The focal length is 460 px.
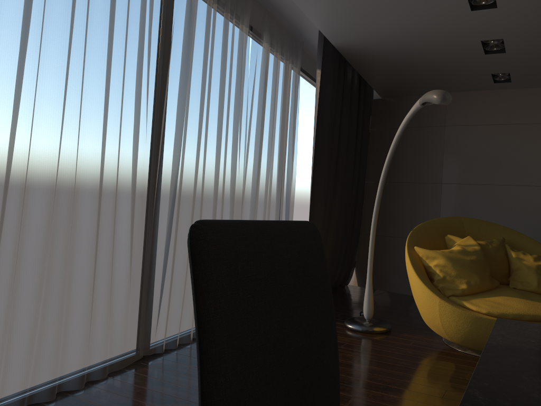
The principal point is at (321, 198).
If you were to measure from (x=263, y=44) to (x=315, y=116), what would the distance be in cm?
78

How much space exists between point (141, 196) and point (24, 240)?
72 centimetres

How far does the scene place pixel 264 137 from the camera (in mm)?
4195

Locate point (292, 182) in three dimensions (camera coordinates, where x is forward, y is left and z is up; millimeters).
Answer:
(4777, 300, 162)

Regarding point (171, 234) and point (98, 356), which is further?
point (171, 234)

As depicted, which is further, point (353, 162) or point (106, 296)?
point (353, 162)

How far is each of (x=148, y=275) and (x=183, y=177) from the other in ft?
2.26

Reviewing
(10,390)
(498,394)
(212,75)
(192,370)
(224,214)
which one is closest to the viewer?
(498,394)

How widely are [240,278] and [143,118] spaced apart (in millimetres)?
2320

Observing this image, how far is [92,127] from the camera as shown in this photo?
7.74 feet

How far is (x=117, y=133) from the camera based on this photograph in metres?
2.50

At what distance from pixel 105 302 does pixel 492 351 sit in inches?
88.1

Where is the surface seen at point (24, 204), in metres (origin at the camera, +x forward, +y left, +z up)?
(2.07, 1.33, -0.03)

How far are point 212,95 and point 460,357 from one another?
259cm

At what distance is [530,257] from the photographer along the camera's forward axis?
12.5 ft

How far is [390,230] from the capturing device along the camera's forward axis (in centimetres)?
595

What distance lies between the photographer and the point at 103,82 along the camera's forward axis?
2.37 m

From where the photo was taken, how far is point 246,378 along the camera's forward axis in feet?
2.01

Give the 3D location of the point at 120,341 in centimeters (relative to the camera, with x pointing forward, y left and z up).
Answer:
(261, 113, -80)

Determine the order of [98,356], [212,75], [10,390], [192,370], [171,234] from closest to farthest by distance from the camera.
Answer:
[10,390] → [98,356] → [192,370] → [171,234] → [212,75]

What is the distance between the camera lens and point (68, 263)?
7.37 feet

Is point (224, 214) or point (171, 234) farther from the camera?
point (224, 214)

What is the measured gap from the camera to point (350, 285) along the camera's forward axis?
6.24m
